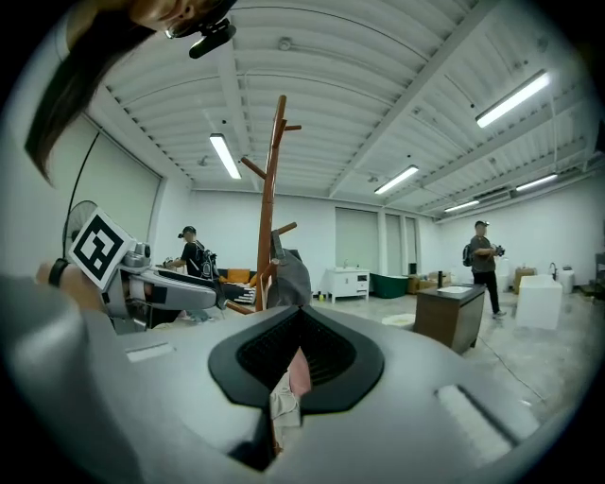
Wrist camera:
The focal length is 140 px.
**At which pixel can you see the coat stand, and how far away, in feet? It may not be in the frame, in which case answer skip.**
268,218, 1.2 ft

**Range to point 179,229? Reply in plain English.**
Point 179,229 has a depth from the camera of 9.5 ft.

